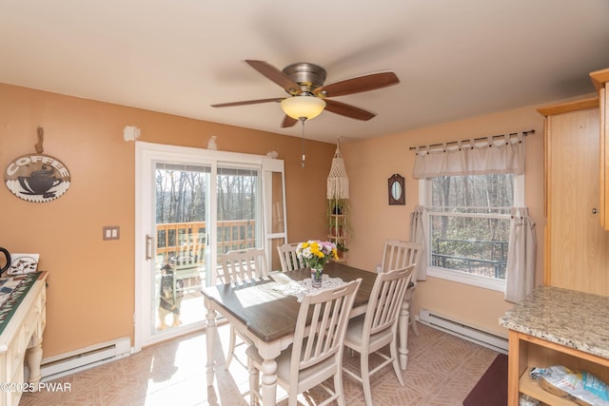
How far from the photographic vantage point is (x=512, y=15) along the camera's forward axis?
4.44 ft

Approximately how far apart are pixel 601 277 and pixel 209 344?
2673 millimetres

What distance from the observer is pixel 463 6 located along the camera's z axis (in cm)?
129

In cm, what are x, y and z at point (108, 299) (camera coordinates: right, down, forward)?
(-184, 91, 255)

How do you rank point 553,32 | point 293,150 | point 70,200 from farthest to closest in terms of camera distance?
point 293,150 → point 70,200 → point 553,32

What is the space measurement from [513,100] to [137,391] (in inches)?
159

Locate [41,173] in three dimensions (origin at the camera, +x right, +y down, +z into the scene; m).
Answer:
(-2.17, -0.24, 2.25)

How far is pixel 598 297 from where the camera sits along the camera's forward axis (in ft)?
5.44

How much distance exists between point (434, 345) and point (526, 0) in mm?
2893

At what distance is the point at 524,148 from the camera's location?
2.64 meters

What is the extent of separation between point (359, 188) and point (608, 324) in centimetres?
304

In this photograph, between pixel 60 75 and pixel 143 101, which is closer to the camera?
pixel 60 75

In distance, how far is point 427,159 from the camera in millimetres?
3324

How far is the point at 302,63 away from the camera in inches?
69.7

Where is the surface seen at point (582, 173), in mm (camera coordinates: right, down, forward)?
(1753, -186, 1714)

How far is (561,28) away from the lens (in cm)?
144

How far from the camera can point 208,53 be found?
1.71 m

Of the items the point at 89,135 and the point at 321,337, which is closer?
the point at 321,337

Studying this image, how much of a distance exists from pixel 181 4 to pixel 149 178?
1917 millimetres

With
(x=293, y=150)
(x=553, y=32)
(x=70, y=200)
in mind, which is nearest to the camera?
(x=553, y=32)

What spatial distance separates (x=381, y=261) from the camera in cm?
389

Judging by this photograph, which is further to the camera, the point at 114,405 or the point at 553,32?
the point at 114,405

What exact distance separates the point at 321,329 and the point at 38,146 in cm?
267
